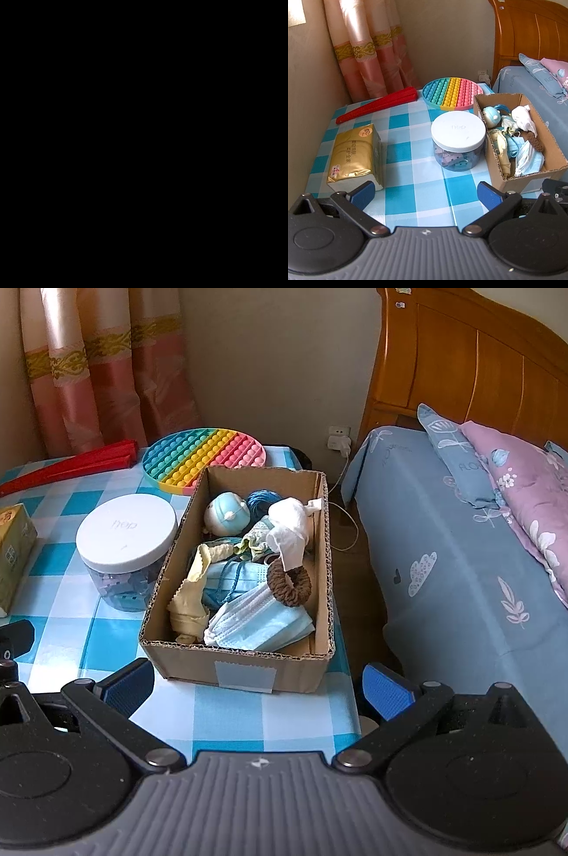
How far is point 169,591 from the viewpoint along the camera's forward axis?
10.20 inches

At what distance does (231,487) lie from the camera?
368 mm

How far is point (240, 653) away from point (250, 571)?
10.4 cm

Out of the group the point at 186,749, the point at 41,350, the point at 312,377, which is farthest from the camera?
the point at 312,377

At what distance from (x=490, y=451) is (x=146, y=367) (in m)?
0.917

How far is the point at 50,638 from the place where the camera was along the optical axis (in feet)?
0.848

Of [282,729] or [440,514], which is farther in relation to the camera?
[440,514]

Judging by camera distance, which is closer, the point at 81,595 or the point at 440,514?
the point at 81,595

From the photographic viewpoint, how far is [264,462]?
1.587 ft

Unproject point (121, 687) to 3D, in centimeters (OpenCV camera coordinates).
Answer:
(-5.3, 3.8, 9.4)

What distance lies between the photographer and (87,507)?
39.6 cm

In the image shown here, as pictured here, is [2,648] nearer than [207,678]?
Yes

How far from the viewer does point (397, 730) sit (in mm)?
66

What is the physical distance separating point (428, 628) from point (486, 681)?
211 mm

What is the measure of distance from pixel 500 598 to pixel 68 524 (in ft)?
2.410

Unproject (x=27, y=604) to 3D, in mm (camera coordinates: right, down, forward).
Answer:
(-283, 33, 279)

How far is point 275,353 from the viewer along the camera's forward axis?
952mm

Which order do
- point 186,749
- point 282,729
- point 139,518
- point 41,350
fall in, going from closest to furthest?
point 186,749 < point 282,729 < point 139,518 < point 41,350

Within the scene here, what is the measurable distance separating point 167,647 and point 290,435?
3.832ft

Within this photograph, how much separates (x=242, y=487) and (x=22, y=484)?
15.87 inches

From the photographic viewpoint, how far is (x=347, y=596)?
1063 millimetres

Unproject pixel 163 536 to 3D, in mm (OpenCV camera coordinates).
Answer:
(-103, -31, 269)

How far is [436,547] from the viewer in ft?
2.180
